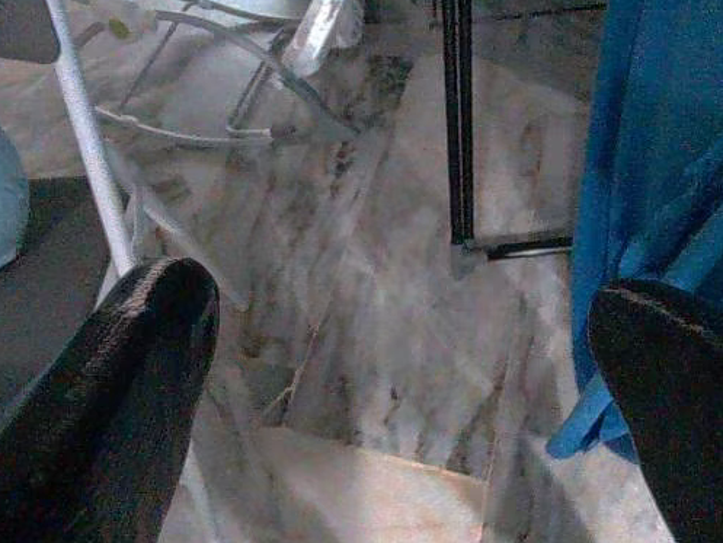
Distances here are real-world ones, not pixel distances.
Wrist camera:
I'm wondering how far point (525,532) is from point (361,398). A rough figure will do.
~277 mm
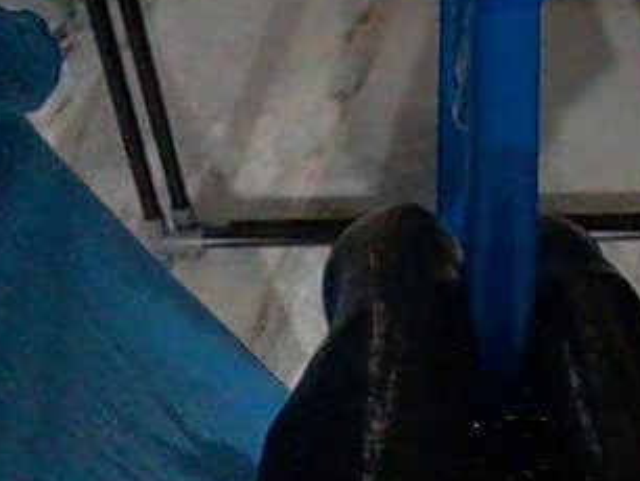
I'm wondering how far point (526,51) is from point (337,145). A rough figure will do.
~855 mm
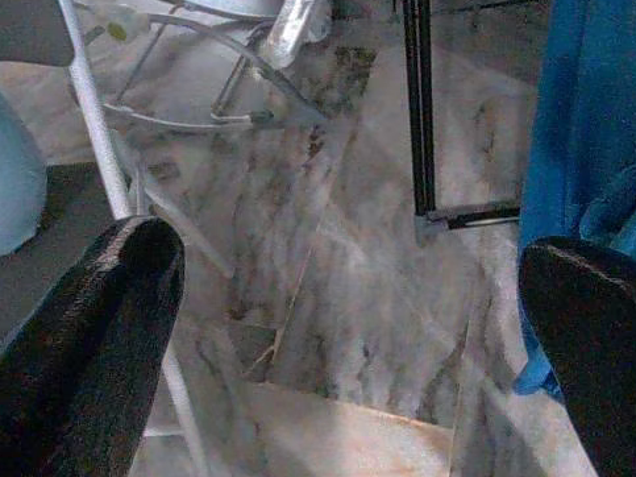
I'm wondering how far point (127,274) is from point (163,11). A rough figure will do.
~1525 mm
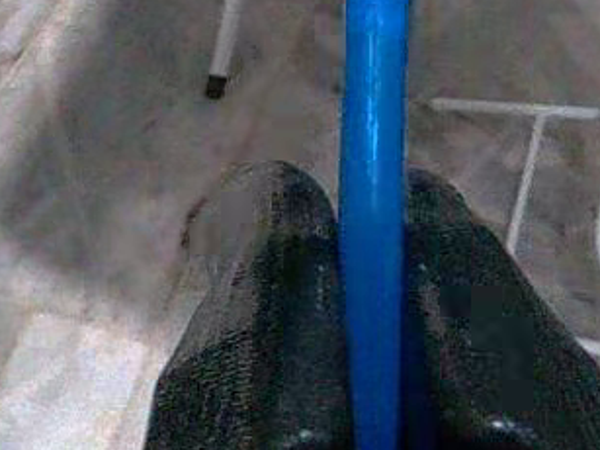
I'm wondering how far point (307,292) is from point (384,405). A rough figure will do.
~12 mm
